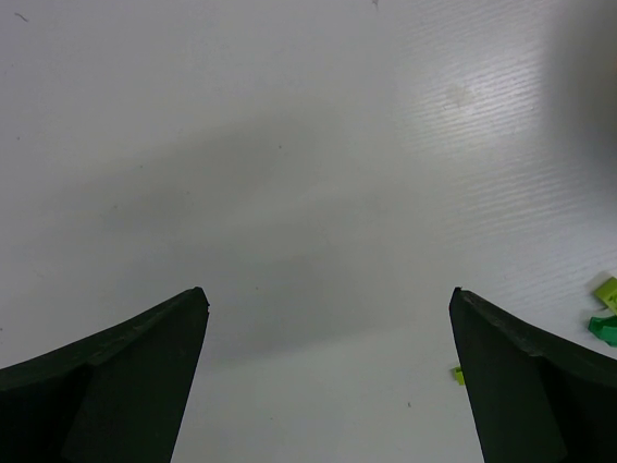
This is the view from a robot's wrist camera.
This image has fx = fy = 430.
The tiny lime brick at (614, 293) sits 0.206 metres from the gripper's fingertips.
